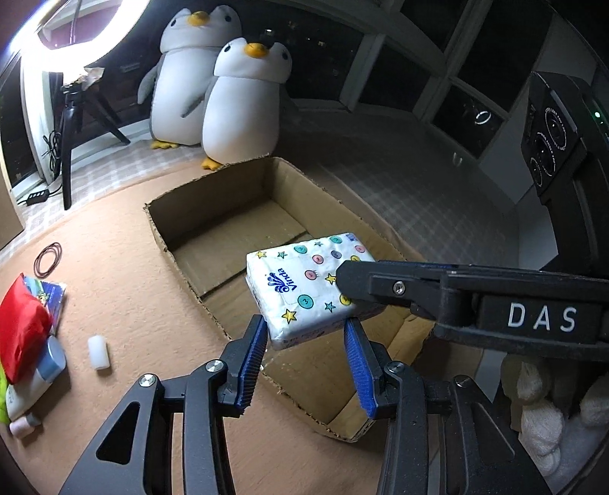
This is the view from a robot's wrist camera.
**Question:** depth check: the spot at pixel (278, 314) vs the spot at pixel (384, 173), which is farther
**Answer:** Probably the spot at pixel (384, 173).

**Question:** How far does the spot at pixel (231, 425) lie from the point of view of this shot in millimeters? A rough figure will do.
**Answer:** Its depth is about 151 mm.

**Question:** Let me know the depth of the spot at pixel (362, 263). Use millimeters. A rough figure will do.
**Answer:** About 107 mm.

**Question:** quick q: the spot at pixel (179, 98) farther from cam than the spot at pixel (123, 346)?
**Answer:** yes

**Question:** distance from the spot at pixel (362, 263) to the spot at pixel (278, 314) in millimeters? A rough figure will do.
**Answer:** The distance is about 46 mm.

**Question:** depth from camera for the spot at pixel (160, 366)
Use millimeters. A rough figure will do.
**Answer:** Around 161 mm.

